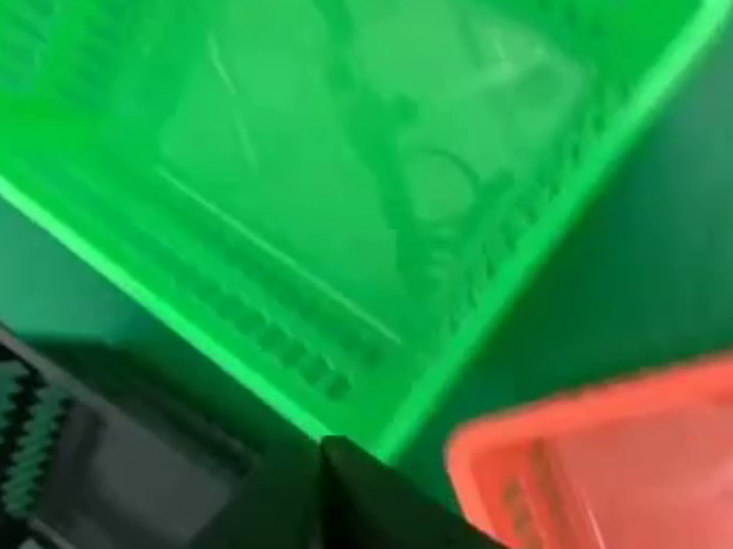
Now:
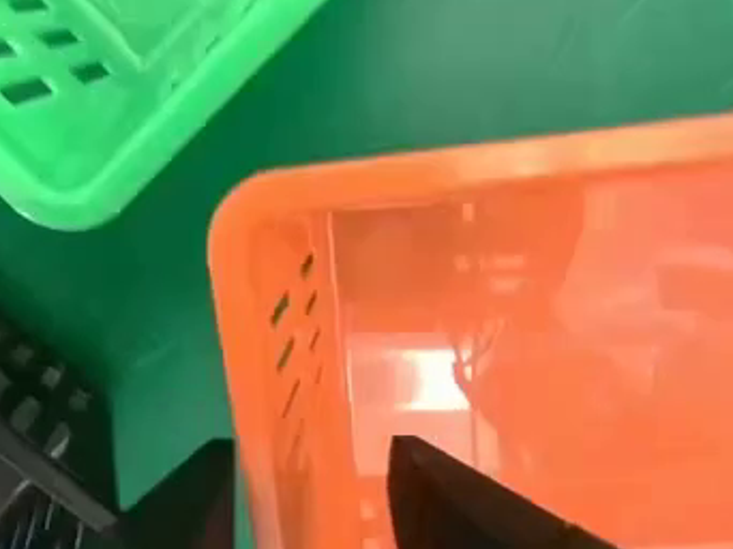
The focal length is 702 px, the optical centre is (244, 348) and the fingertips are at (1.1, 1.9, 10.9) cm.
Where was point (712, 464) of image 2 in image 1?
out of view
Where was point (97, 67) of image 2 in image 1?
[375, 352]
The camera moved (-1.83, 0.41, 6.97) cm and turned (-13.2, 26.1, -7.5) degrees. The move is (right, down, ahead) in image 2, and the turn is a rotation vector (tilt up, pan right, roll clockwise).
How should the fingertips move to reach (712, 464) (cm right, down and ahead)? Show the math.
Same point in image 1: out of view, so can't triangulate
Depth ≈ 14.5 cm
Right of the camera = (x − centre x) × depth / focal length = (712 − 244) × 14.5 / 702 = 9.7 cm
Down from the camera = (y − centre y) × depth / focal length = (464 − 348) × 14.5 / 702 = 2.4 cm
From the fingertips = (right, down, depth) − fingertips = (9.7, 2.4, 14.5) − (1.1, 1.9, 10.9) = (8.6, 0.5, 3.6) cm
Would the fingertips close on that exact spot? no
